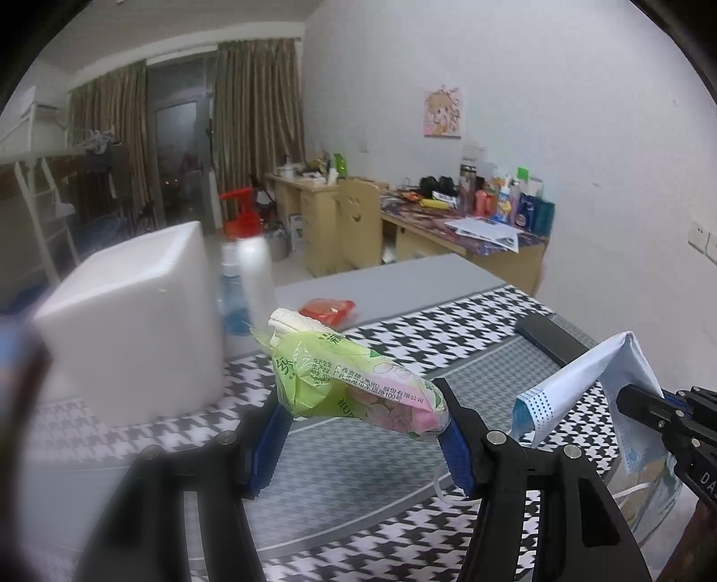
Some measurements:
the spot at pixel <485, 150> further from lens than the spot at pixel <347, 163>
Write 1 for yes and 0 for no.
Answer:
0
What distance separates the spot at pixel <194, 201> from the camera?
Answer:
Around 118.3 in.
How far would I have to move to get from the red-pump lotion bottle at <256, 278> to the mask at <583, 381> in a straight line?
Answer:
Just about 11.4 in.
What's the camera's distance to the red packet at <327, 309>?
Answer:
14.9 in.
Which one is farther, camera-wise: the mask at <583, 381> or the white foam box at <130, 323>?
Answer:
The white foam box lies farther out.
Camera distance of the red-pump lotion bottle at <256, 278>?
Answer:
10.8 in from the camera.
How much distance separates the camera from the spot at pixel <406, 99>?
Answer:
About 54.4 in.
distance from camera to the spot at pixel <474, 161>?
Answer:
The camera is 45.4 in from the spot at pixel <474, 161>.
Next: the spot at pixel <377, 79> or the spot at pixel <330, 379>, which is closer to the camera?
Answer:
Pretty sure it's the spot at pixel <330, 379>.
